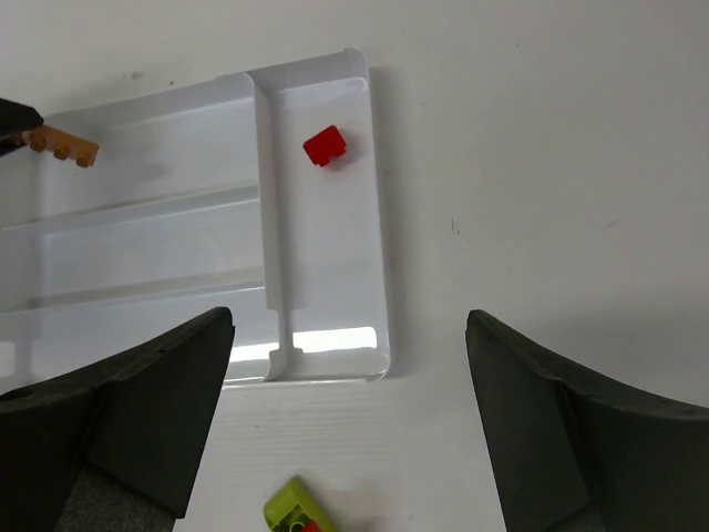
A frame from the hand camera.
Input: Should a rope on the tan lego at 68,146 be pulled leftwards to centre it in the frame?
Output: no
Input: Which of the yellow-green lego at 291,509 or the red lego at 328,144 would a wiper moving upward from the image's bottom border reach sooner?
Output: the yellow-green lego
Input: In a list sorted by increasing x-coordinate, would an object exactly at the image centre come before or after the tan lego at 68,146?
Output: after
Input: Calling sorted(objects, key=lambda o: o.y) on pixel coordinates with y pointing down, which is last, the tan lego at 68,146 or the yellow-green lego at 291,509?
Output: the yellow-green lego
